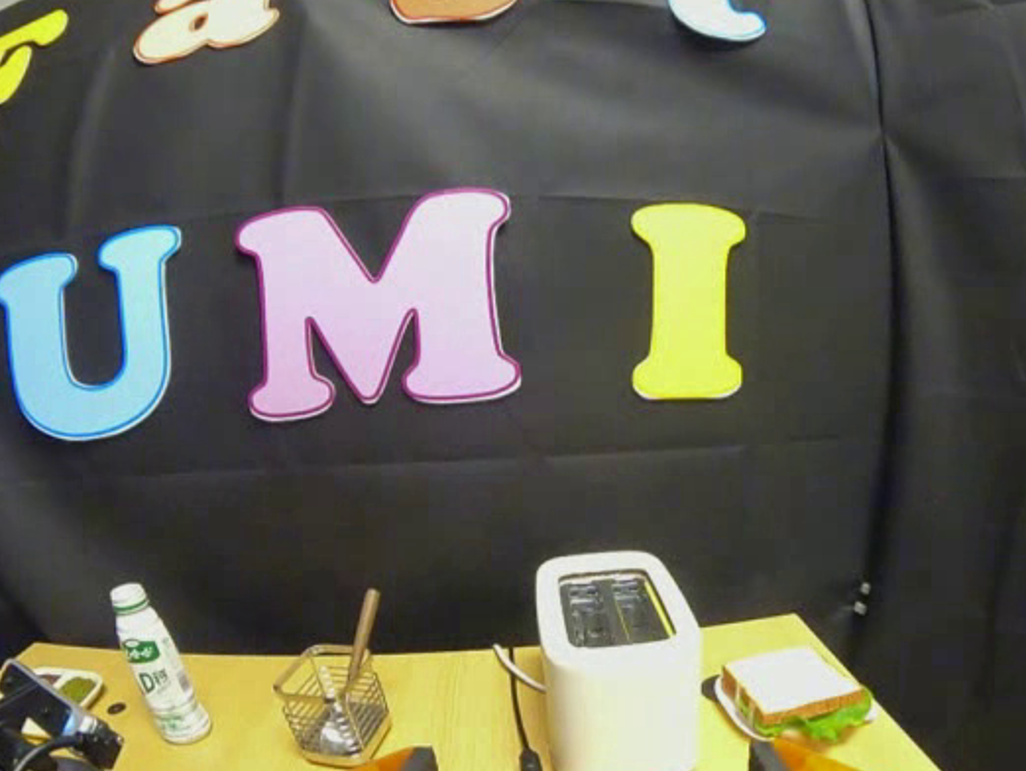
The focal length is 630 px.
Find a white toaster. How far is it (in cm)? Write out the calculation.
Position in the image: (616, 620)
Opposite edges: (546, 675), (700, 662)
Span in pixels = √((700 − 546)² + (675 − 662)²) = 155 px
True span ≈ 12.1 cm
Depth = focal length × true span ÷ span in pixels = 630 × 12.1 ÷ 155 = 49.2 cm
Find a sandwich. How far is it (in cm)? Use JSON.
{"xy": [791, 693], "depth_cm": 54.0}
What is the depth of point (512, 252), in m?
0.845
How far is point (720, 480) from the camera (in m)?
0.989
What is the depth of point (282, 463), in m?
0.820
